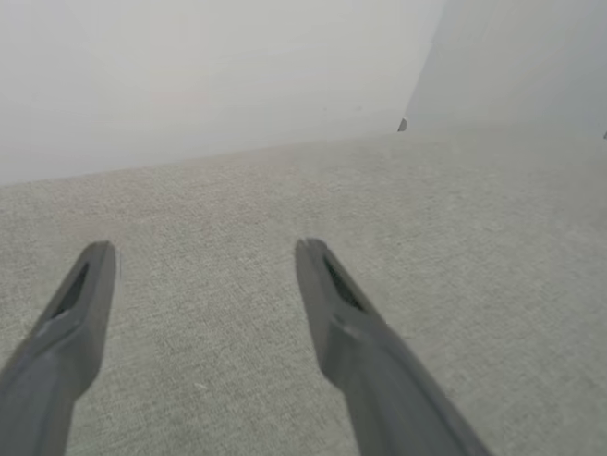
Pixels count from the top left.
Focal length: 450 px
### Check the photo: how much farther is point column 234, row 27 than point column 463, row 257? (Unit: millimeters) Answer in JSON.
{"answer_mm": 216}

### Find the distance between point column 418, row 246 and the camera. (Unit: millimeters) Answer in JSON.
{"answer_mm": 251}

### Point column 502, row 246 and point column 356, row 107: which is further from the camera? Answer in JSON.
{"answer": "point column 356, row 107"}

### How far is point column 192, row 259 from me, looking through this camera? (Unit: millimeters) Answer in JSON.
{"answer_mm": 210}

### How far is point column 21, row 64 from where the picture was taken? (Unit: millimeters) Answer in JSON.
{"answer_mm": 346}

### How much distance lies between point column 356, row 107 and point column 418, row 246, point to point? (Unit: millimeters) Answer in JSON.
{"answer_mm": 460}

